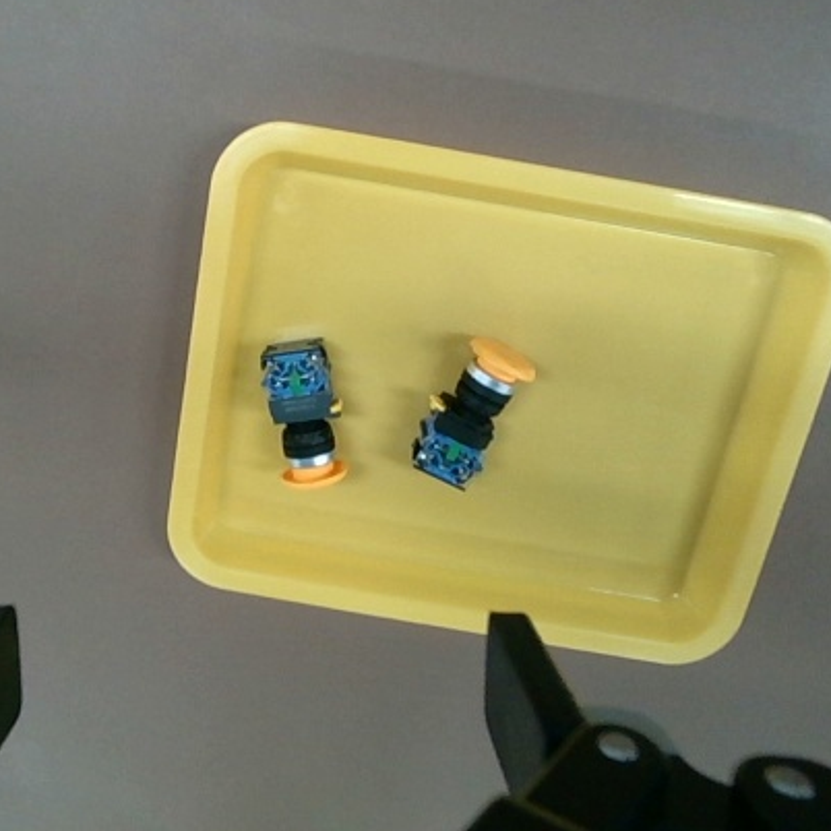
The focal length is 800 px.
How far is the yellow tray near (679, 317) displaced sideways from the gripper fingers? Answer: 21.3 cm to the right, roughly.
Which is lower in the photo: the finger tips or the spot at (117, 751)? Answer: In the photo, the spot at (117, 751) appears lower than the finger tips.
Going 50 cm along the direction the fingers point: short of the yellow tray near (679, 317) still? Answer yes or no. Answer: No.
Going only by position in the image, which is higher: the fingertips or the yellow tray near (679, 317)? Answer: The yellow tray near (679, 317) is higher in the image.
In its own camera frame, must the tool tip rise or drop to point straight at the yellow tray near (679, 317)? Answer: Move the hand up.
